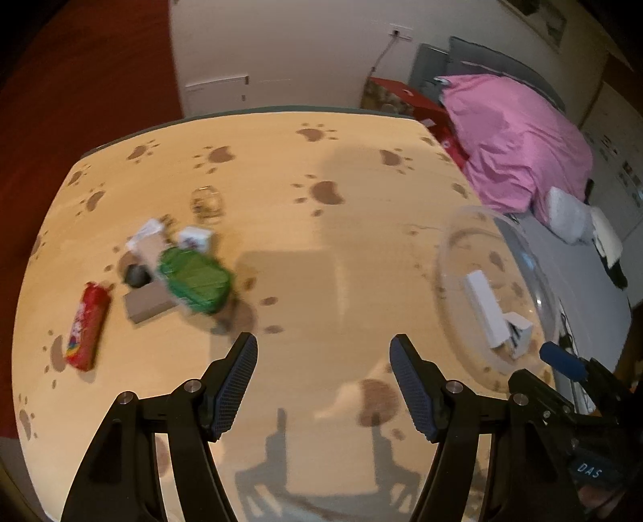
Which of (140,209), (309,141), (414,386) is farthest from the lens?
(309,141)

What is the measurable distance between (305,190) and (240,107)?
1.495 meters

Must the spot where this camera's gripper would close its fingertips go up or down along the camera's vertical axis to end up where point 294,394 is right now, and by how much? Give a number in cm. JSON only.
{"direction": "down", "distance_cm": 6.5}

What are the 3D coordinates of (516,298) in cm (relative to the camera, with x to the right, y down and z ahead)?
(26.5, 3.4, 26.0)

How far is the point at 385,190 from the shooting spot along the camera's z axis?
1.016ft

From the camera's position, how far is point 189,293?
174 millimetres

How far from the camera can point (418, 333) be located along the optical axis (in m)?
0.224

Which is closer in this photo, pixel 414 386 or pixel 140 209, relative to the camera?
pixel 414 386

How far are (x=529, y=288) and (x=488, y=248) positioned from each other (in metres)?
0.095

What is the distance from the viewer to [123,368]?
0.544 ft

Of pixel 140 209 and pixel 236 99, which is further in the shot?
pixel 236 99

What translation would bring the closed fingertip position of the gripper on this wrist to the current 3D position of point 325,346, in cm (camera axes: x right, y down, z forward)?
(0.3, 2.9, 7.7)

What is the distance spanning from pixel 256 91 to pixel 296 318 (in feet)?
5.290

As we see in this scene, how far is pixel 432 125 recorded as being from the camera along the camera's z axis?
1.100 m

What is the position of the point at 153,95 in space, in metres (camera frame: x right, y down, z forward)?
(-0.806, -0.852, 0.742)

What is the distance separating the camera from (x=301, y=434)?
0.557 feet

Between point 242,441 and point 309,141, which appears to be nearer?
point 242,441

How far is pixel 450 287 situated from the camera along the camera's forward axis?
0.254 m

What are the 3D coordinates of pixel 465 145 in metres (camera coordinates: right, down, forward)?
(0.772, -0.684, 1.033)

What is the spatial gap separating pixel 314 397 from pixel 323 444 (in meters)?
0.042

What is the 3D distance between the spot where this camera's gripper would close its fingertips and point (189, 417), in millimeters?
82

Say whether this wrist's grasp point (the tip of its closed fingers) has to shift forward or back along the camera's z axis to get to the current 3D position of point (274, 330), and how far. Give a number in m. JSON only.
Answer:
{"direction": "forward", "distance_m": 0.078}

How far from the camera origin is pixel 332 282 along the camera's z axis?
0.237 meters

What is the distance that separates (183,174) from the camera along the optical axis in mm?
281

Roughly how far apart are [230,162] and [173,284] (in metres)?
0.206

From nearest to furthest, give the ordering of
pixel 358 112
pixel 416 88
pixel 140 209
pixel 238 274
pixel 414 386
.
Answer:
pixel 414 386 → pixel 238 274 → pixel 140 209 → pixel 358 112 → pixel 416 88

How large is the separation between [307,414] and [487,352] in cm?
17.4
